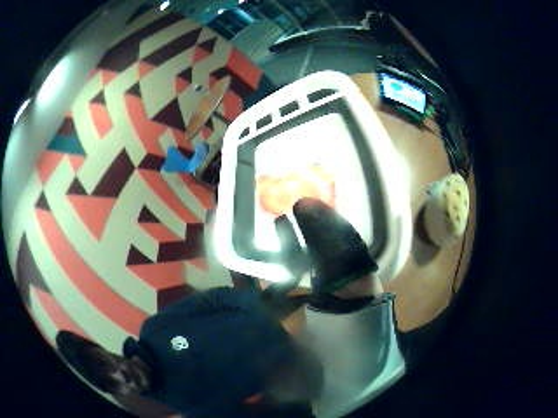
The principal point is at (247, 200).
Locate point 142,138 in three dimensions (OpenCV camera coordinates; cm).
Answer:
(-143.3, -84.0, 143.6)

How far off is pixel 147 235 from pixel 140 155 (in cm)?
111.0

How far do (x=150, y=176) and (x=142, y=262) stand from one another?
1.092m

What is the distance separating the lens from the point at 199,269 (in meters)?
1.227

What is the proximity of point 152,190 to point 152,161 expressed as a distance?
19.09 inches

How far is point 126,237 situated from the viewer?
0.916m

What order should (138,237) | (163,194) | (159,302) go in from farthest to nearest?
(163,194), (138,237), (159,302)

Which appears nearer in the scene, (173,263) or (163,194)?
(173,263)

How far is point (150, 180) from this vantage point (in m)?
1.477

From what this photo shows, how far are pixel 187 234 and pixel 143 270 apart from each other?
0.657 meters

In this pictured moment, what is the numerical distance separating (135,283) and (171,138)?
187.1 centimetres

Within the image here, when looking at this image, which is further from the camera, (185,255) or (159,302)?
(185,255)

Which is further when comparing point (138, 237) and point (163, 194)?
point (163, 194)

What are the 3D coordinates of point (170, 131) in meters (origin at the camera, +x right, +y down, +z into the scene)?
(-1.133, -1.005, 1.673)

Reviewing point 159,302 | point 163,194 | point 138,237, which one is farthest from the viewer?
point 163,194

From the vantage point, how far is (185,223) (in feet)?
5.031

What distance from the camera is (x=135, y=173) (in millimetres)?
1328

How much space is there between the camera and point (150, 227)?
117.7 cm

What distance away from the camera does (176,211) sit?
1.551 metres

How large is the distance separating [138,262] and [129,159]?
1.280 meters

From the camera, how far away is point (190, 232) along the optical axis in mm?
1505

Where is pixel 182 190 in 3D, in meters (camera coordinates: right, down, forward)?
(-0.923, -0.132, 1.798)

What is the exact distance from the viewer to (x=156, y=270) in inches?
36.14
